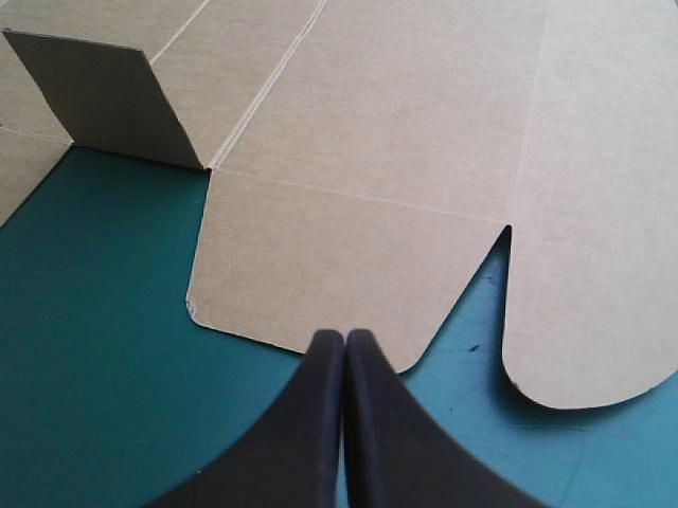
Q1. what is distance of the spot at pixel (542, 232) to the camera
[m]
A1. The camera is 0.292 m from the spot at pixel (542, 232).

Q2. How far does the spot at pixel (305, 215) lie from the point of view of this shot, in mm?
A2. I'd estimate 302 mm.

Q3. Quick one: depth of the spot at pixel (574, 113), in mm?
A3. Roughly 350 mm from the viewpoint.

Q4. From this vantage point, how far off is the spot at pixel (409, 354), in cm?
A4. Depth: 24.9 cm.

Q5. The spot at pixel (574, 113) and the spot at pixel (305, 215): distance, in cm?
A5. The distance is about 19.4 cm.

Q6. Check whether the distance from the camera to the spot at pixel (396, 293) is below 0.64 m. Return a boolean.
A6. true

